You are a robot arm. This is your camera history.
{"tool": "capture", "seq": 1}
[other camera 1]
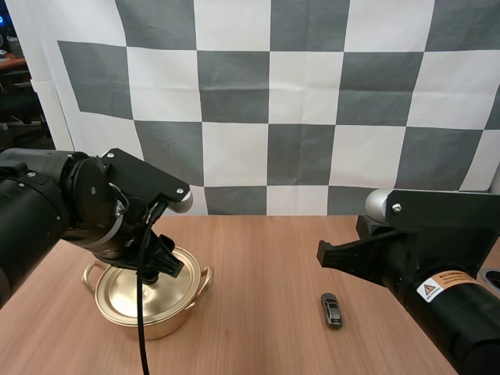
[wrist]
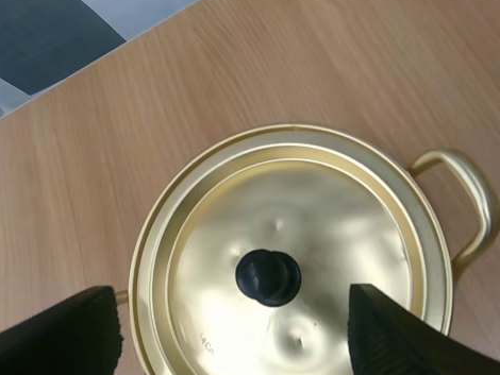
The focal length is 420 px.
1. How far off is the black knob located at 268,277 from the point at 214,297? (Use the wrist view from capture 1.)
Straight line: 6.3 cm.
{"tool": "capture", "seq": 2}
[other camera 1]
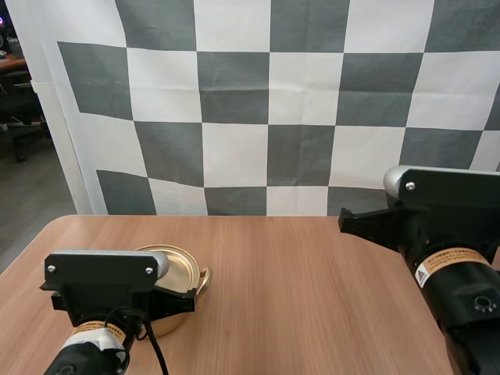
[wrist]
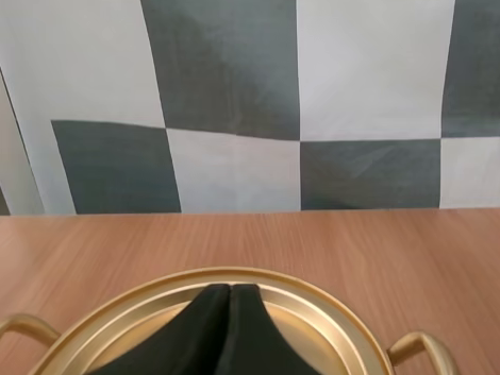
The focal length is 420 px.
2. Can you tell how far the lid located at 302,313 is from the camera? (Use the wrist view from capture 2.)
22.9 cm or so.
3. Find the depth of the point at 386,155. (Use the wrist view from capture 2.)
The depth is 44.6 cm.
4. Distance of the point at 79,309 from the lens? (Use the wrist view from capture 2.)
Approximately 34.5 cm.
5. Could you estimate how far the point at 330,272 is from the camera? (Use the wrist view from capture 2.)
I'd estimate 36.6 cm.
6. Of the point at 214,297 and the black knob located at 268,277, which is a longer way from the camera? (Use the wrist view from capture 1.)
The point at 214,297 is further.
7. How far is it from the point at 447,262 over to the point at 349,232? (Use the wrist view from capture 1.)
Approximately 5.1 cm.
